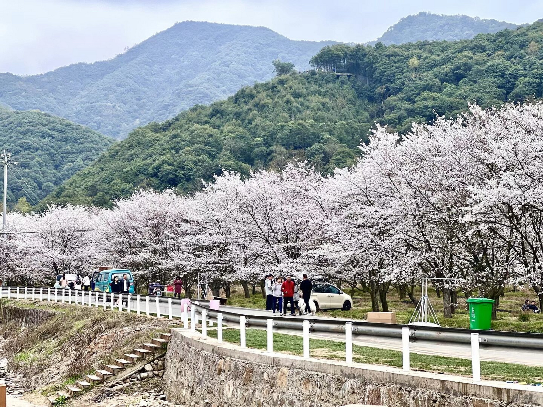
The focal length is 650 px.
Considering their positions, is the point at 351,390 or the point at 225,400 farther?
the point at 225,400

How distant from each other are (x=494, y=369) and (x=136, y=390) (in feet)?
39.3

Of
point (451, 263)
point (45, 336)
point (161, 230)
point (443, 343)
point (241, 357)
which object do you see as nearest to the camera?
point (443, 343)

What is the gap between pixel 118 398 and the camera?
1934 centimetres

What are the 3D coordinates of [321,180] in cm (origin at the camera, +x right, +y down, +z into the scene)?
(364, -166, 4719)

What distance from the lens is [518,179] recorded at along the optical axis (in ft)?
72.8

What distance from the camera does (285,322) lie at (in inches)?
614

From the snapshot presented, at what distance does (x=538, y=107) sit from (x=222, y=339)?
17336 mm

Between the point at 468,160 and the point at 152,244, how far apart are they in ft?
99.5

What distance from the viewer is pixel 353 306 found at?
38.2m

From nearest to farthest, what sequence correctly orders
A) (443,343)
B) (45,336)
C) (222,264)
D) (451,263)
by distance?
(443,343)
(451,263)
(45,336)
(222,264)

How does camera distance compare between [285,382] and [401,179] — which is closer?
[285,382]

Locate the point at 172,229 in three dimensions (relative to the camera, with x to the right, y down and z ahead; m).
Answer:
(-7.86, 2.07, 51.69)

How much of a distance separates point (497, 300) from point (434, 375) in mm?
24974

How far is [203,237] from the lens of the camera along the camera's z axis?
43562 millimetres

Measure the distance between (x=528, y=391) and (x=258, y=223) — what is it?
3031 centimetres

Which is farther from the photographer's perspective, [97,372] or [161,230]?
[161,230]

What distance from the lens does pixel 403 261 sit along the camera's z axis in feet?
91.4

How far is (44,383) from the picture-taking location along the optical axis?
83.4 ft

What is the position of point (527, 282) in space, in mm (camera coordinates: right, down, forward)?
(9007, 2766, 22766)

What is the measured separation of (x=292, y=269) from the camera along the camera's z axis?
35.0 metres

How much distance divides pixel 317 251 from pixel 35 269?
1553 inches

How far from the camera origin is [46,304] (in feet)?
136
